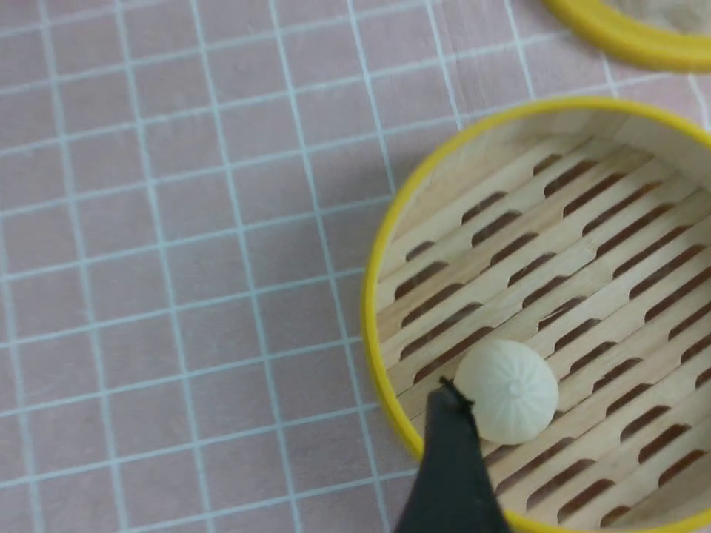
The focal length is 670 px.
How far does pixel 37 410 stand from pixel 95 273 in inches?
3.22

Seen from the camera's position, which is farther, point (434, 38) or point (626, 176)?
point (434, 38)

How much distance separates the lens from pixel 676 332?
1.154 feet

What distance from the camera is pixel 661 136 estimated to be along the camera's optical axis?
0.342 metres

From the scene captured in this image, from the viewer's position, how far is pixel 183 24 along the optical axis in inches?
16.56

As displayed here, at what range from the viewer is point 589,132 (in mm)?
348

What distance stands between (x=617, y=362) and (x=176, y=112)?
0.287 meters

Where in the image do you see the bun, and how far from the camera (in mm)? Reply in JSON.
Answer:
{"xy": [506, 391], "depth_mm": 334}

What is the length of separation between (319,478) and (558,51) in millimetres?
291

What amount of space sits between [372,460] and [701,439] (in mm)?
166

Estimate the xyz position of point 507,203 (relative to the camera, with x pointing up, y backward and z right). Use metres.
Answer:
(0.034, -0.364, 0.083)

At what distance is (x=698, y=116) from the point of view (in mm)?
408

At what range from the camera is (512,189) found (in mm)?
365

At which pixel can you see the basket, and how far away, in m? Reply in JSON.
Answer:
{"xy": [386, 281], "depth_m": 0.360}

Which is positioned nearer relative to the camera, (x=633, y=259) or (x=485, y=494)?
(x=485, y=494)

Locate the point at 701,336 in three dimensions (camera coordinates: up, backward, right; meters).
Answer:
(-0.036, -0.347, 0.178)

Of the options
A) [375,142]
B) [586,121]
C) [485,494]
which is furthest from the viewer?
[375,142]

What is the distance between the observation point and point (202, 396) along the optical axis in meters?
0.369

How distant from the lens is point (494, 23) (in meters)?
0.421
